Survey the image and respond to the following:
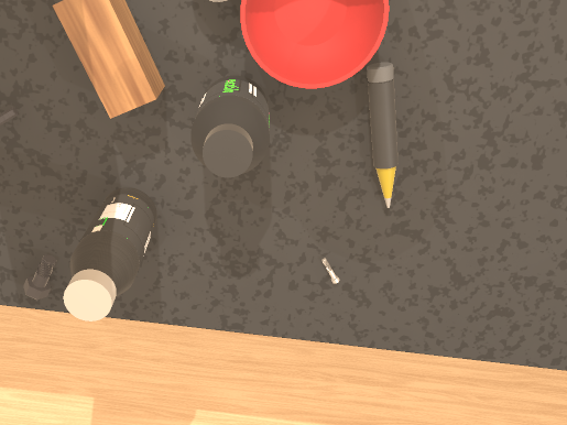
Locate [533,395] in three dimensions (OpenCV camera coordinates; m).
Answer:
(0.407, 0.301, 1.056)

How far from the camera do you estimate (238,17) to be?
1.455 feet

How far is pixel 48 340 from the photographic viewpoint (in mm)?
987

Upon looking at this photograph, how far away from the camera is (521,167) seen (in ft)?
1.627

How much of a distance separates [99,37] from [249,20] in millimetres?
99

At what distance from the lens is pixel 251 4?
1.372 feet

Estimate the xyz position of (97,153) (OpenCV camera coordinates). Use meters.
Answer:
(-0.145, -0.046, 0.480)

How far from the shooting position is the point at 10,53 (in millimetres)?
447

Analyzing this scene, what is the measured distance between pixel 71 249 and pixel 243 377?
53.4 cm

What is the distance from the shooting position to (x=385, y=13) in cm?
40.9

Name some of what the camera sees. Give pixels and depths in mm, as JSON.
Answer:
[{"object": "bottle", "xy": [109, 253], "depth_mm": 400}, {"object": "block", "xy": [110, 47], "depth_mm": 408}, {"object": "bolt", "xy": [330, 271], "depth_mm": 522}, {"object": "bowl", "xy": [314, 19], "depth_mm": 442}, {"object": "marker", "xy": [383, 124], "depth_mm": 460}]

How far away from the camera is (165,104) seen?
0.466 metres

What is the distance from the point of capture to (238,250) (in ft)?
1.697
